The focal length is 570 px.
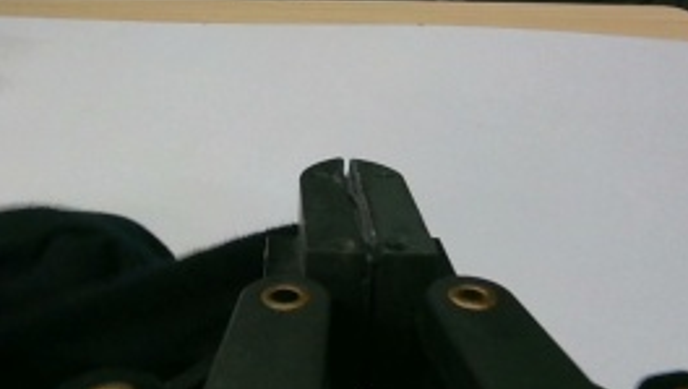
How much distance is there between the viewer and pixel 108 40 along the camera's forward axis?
505 millimetres

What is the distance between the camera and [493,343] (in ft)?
0.21

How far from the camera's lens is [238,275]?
5.75 inches

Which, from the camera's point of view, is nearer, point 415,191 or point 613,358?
point 613,358

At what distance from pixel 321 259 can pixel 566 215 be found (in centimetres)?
23.5

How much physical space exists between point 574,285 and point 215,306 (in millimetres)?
175

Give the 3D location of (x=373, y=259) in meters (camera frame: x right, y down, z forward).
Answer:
(0.004, 0.009, 0.081)

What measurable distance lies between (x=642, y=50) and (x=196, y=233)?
1.017 feet

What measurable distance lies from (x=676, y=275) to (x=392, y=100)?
190 mm

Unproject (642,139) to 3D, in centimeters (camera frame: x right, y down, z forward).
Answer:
(16.2, -3.0, 32.1)

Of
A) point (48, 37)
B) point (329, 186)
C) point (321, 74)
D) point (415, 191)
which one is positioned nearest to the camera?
point (329, 186)

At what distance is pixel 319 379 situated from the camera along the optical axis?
0.06 meters

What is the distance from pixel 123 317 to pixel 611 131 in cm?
28.5

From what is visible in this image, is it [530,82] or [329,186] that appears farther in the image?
[530,82]

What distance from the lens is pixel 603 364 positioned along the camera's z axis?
0.23 meters

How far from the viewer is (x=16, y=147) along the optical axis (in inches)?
15.31

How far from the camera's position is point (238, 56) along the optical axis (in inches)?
17.65

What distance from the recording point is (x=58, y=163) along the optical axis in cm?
37.0

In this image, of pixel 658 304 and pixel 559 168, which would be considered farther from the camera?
pixel 559 168

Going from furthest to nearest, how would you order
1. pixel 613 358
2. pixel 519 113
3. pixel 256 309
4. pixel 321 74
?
pixel 321 74, pixel 519 113, pixel 613 358, pixel 256 309

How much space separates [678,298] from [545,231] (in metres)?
0.06

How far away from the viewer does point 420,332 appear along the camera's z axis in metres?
0.07

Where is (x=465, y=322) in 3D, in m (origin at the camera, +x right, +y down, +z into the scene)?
(0.014, 0.015, 0.068)
